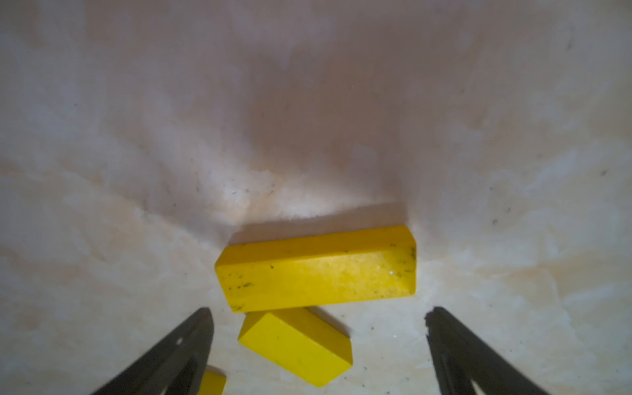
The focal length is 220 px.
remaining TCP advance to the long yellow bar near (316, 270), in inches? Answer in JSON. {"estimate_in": 0.5}
